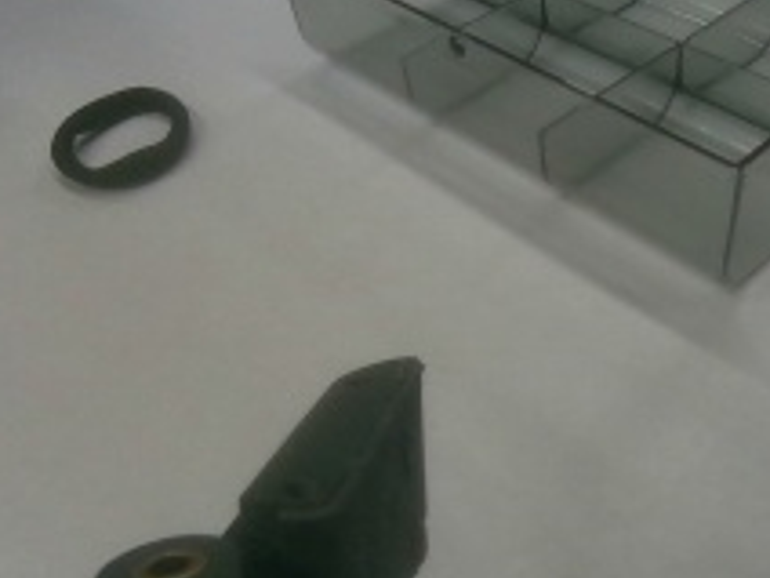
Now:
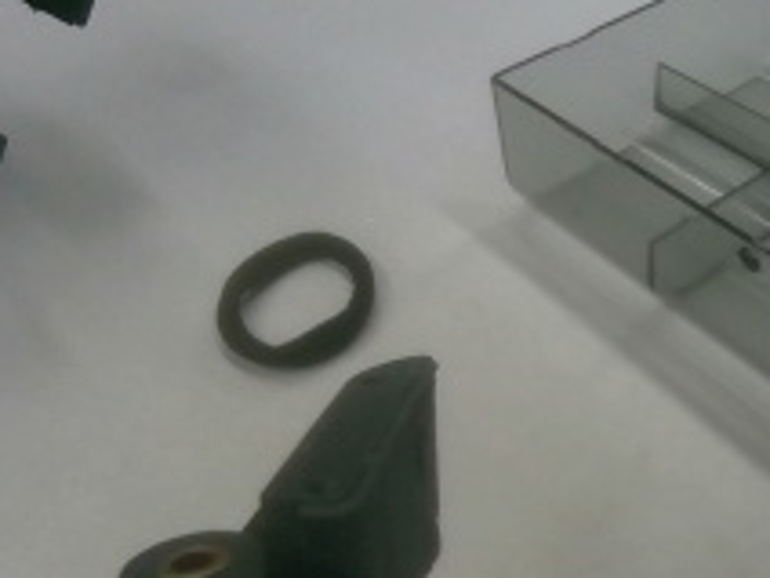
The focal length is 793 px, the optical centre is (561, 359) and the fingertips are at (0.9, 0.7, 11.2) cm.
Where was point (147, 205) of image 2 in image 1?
out of view
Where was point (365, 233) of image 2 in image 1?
[182, 87]
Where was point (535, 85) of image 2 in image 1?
out of view
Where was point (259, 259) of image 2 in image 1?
[87, 111]
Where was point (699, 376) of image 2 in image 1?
[456, 168]
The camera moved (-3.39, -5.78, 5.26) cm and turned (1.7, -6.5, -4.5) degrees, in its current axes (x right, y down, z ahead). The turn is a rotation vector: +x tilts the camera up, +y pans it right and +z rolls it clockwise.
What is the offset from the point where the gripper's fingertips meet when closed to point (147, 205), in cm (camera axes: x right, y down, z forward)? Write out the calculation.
Match in image 1: out of view, so can't triangulate
Depth ~ 25.9 cm
Right of the camera ~ -13.7 cm
Down from the camera ~ -5.1 cm
From the fingertips = (right, down, depth) - fingertips = (-13.7, -5.1, 25.9) - (0.9, 0.7, 11.2) = (-14.6, -5.8, 14.7) cm
Between the fingers? no
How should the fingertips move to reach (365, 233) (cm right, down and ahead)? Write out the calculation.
Match in image 1: (182, 87)
Lens distortion: small
With the camera's turn undone = (182, 87) rotated by (-1.7, 6.5, 4.5) degrees = (310, 100)
Shift in y = 100 - 233 = -133 px
Pixels from centre = 100 - 359 = -259 px
Depth = (focal length * move down - pixels from centre * move ahead) / shift = (793 * (-5.78) - (-259) * 5.26) / (-133) = (-4583.54 - (-1362.34)) / (-133) = -3221.2 / (-133) = 24.2 cm
Right of the camera = (x - centre x) * depth / focal length = (365 - 561) * 24.2 / 793 = -6.0 cm
Down from the camera = (y - centre y) * depth / focal length = (233 - 359) * 24.2 / 793 = -3.8 cm
From the fingertips = (right, down, depth) - fingertips = (-6.0, -3.8, 24.2) - (0.9, 0.7, 11.2) = (-6.9, -4.5, 13.0) cm
Between the fingers? no
